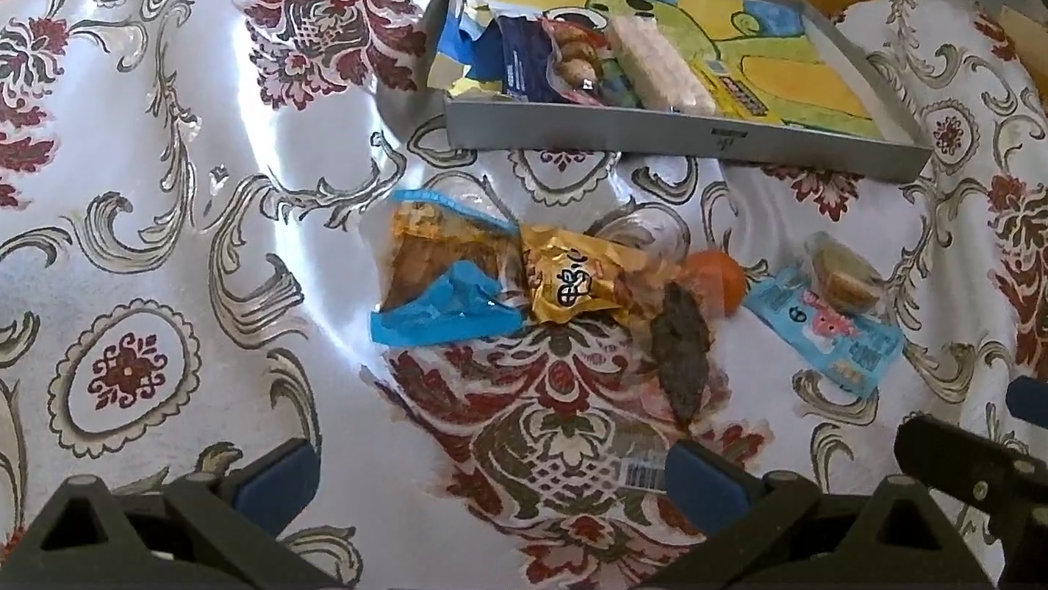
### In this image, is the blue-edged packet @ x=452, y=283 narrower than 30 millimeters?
no

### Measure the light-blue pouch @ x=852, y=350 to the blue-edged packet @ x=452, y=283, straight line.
about 211 millimeters

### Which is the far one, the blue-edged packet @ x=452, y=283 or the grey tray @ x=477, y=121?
the grey tray

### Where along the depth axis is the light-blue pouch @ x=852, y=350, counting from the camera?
about 242 millimeters

